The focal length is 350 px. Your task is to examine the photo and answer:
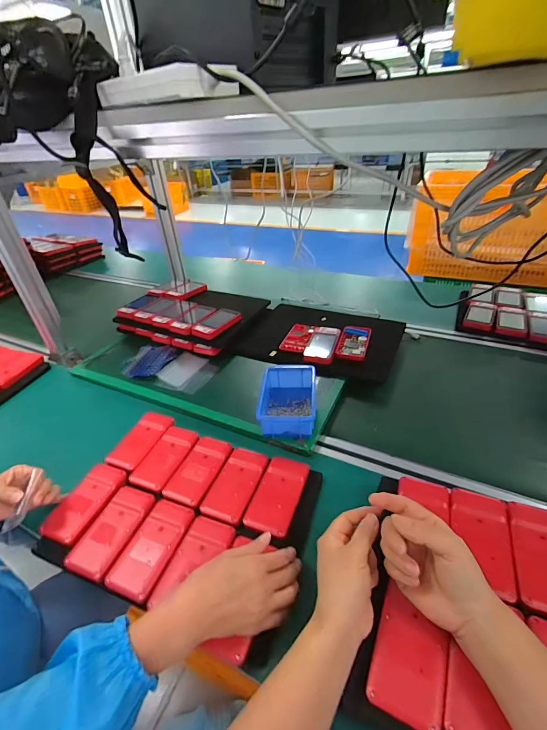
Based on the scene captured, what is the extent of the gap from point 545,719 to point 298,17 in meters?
0.655

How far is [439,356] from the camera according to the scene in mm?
730

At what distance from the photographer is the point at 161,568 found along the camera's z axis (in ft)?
1.426

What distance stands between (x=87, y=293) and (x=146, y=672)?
136.1cm

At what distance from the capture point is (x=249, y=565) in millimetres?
374

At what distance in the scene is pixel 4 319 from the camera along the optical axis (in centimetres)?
128.5

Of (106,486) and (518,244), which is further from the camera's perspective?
(518,244)

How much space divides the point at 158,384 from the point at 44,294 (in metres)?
0.333

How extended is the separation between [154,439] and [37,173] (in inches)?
23.13

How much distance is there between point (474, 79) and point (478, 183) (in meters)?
0.110

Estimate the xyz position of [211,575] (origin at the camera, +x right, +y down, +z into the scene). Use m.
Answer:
(-0.066, 0.222, 0.366)

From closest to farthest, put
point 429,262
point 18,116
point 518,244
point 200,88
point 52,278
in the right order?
point 200,88 < point 18,116 < point 52,278 < point 518,244 < point 429,262

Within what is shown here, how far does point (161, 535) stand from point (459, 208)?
0.556 metres

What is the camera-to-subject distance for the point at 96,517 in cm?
49.5

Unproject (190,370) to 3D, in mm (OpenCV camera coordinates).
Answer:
(-187, 13, 780)

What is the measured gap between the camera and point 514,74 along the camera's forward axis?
28.3 cm

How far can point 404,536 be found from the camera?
32.7cm

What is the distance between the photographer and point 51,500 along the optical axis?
502mm

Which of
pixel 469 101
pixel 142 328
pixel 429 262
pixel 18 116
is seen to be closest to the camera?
pixel 469 101

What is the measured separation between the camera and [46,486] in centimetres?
49.8

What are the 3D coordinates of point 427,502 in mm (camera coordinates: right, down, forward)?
(197, 176, 443)

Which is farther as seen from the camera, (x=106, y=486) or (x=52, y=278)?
(x=52, y=278)

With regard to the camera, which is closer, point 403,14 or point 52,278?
point 403,14
